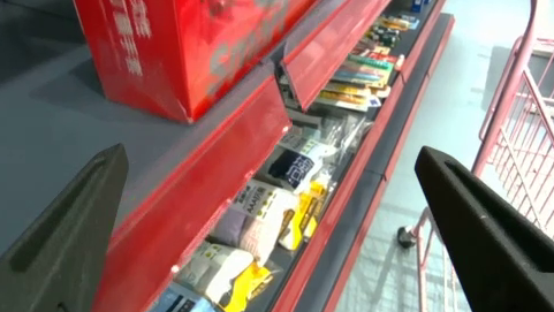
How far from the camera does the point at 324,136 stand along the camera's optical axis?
80.6 cm

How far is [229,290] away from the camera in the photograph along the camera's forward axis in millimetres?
579

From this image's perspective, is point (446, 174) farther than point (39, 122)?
No

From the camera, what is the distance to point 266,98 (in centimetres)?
24.6

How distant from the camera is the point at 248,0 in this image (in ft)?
0.710

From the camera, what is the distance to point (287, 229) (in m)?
0.650

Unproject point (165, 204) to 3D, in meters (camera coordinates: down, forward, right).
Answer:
(0.023, 0.174, -0.052)

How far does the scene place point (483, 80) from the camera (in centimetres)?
213.8

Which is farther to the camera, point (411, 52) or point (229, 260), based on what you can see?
point (411, 52)

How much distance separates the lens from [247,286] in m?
0.596

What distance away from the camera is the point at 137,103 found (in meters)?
0.212

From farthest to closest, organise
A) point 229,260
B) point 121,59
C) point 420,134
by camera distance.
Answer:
point 420,134
point 229,260
point 121,59

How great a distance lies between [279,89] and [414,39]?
1.184 metres

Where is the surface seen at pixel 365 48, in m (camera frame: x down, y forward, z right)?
(-0.325, 1.211, 0.267)

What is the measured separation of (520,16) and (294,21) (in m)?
3.066

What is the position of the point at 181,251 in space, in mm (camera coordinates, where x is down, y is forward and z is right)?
(47, 183, -47)

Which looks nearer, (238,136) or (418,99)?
(238,136)

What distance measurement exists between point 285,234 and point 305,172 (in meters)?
0.112

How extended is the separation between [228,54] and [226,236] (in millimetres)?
457

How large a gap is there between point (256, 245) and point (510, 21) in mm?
2826

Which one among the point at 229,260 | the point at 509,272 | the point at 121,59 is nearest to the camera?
the point at 509,272

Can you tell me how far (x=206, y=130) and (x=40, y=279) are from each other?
13.8 centimetres

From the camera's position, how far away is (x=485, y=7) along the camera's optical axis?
9.323 feet
